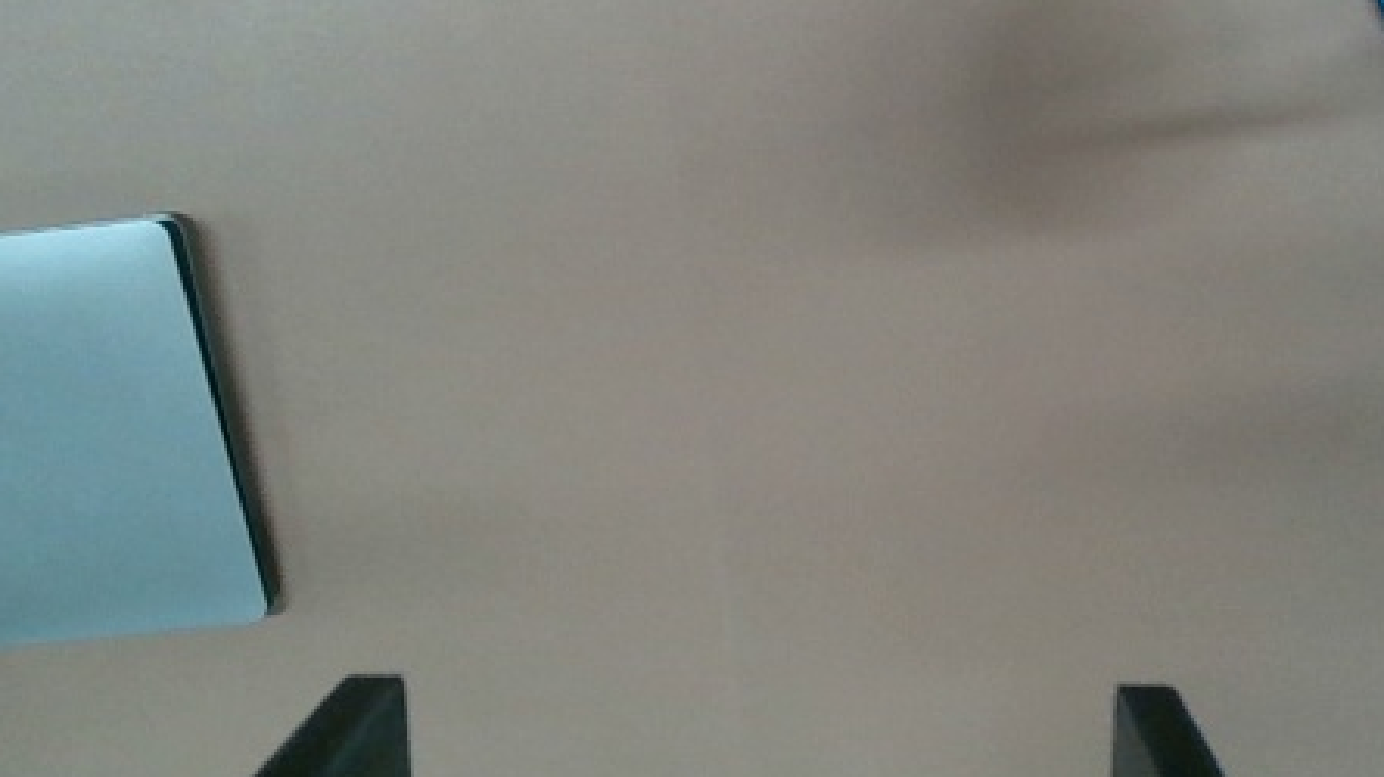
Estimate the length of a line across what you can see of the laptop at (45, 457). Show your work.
Physical span ≈ 21.1 cm
Edge pixels: (23, 233), (63, 638)
Apparent span = √((63 − 23)² + (638 − 233)²) = 407 px
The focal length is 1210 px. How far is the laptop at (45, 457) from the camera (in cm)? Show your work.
Distance from the camera = focal length × physical span / apparent span = 1210 × 21.1 / 407 = 62.7 cm
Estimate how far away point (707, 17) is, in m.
0.555
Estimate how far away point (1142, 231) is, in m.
0.572
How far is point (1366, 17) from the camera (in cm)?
55.1
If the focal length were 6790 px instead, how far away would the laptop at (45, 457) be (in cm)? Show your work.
Distance from the camera = focal length × physical span / apparent span = 6790 × 21.1 / 407 = 352.0 cm
